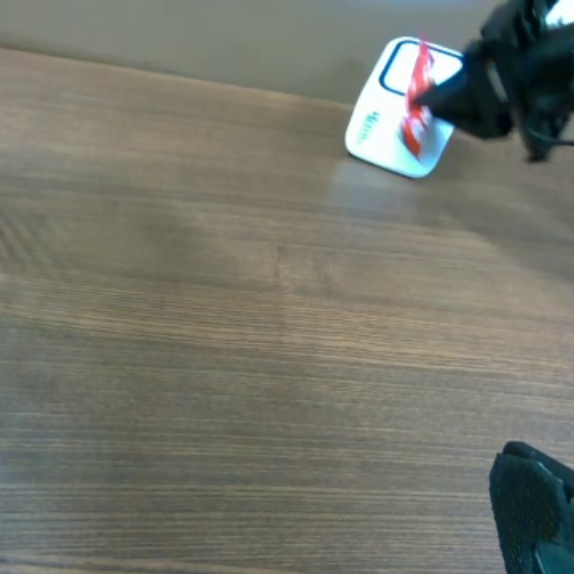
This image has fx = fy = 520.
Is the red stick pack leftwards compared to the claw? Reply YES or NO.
NO
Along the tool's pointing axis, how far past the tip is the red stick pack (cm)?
Looks like 40.9 centimeters.
